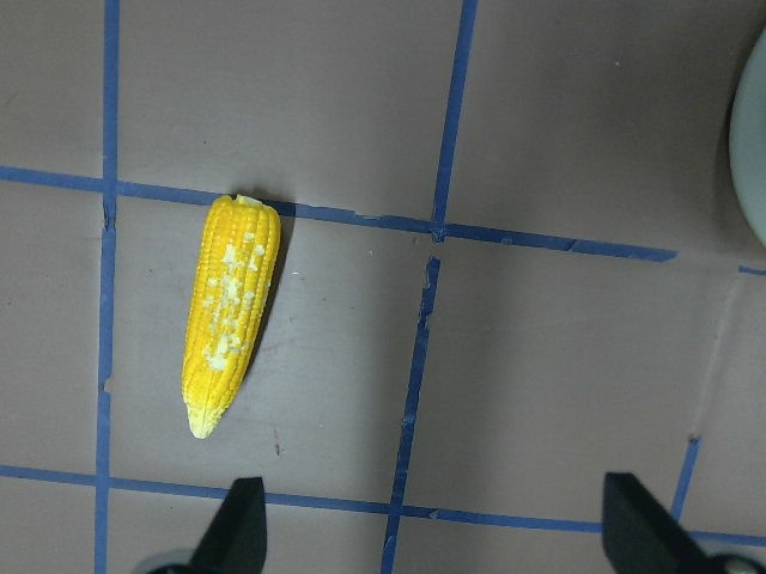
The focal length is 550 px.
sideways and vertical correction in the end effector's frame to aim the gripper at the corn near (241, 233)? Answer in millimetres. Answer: left 108 / up 70
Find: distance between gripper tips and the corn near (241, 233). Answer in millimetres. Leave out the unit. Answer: 244
